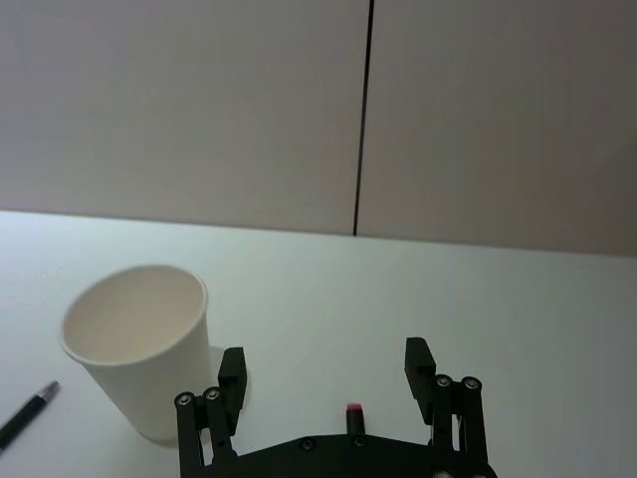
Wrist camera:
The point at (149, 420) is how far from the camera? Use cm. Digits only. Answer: 30.0
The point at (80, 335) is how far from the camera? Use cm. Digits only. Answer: 26.8
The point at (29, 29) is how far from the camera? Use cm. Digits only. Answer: 42.8
